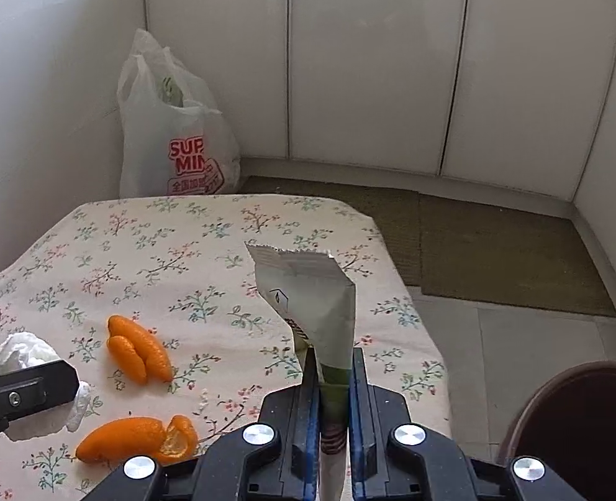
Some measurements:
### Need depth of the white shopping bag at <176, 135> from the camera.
0.819 metres

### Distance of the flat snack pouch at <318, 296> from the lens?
0.096 metres

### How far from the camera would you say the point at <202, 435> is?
0.264 metres

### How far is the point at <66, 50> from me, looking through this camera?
0.614 metres

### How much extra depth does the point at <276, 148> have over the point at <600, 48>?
0.394 metres

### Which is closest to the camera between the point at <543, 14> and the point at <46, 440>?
the point at <46, 440>

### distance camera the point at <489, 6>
0.660 metres

